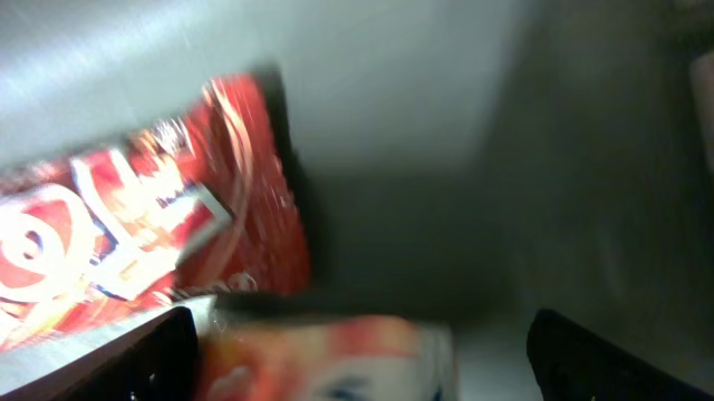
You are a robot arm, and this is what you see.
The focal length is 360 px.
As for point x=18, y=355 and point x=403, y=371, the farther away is point x=18, y=355.
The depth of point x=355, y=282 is 3.9 inches.
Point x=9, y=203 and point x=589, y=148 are 5.4 inches apart.
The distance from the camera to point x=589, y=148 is 3.6 inches.
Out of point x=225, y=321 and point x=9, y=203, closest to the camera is point x=9, y=203.
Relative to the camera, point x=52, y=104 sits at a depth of 3.7 inches.
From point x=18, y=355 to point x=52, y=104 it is 3.1 inches.
